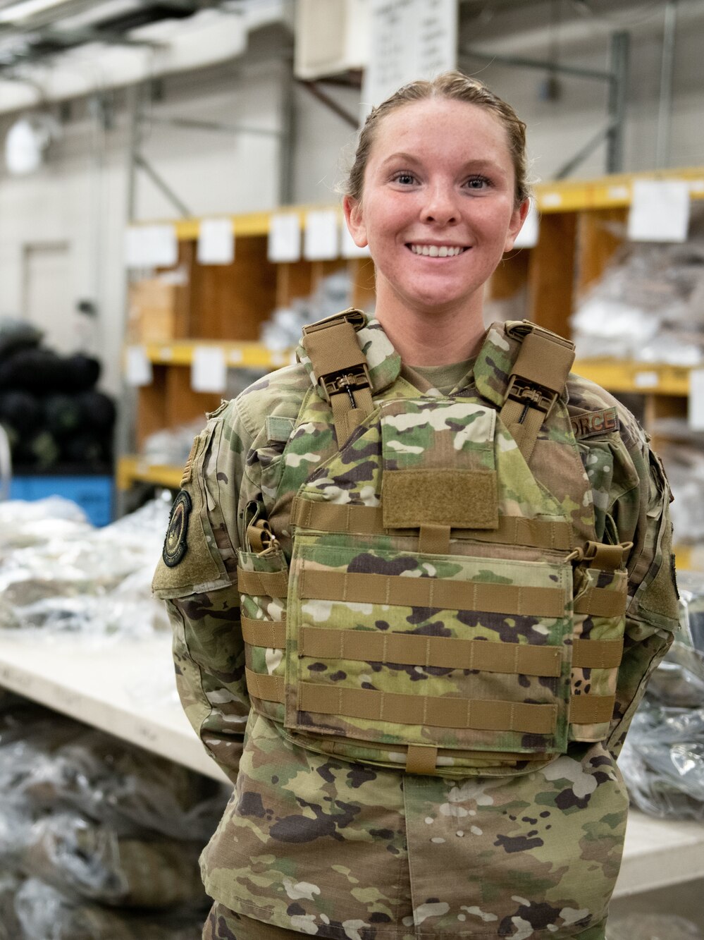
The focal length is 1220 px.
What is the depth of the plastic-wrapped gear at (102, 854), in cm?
233.8
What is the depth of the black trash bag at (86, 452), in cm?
746.1
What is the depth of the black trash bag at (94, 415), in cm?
750.8
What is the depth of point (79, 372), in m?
7.531
